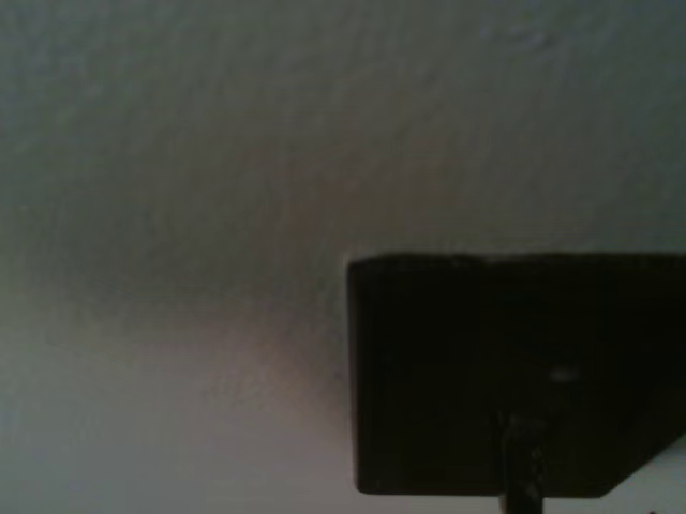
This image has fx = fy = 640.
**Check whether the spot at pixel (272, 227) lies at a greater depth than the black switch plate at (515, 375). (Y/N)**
N

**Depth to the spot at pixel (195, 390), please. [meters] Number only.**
0.126

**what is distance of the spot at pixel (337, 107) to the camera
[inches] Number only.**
2.6

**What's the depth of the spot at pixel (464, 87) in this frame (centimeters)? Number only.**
6.2

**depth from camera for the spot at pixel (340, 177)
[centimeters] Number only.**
7.3

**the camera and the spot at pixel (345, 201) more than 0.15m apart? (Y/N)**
N

